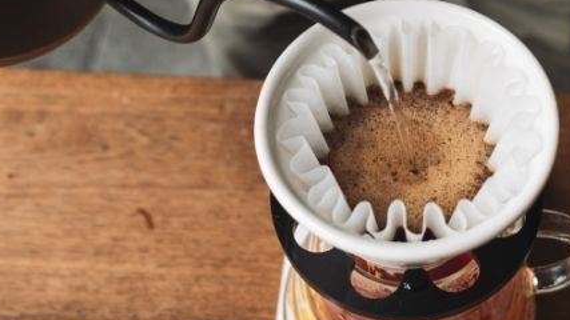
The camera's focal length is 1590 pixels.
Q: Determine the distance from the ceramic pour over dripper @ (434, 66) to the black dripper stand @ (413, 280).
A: About 3.7 inches.
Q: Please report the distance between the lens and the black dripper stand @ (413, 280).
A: The camera is 25.8 inches from the black dripper stand @ (413, 280).
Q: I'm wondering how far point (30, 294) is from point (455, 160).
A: I'd say 9.7 inches.
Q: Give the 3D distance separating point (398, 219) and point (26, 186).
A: They're about 10.5 inches apart.
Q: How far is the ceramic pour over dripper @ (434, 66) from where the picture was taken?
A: It's 26.7 inches away.
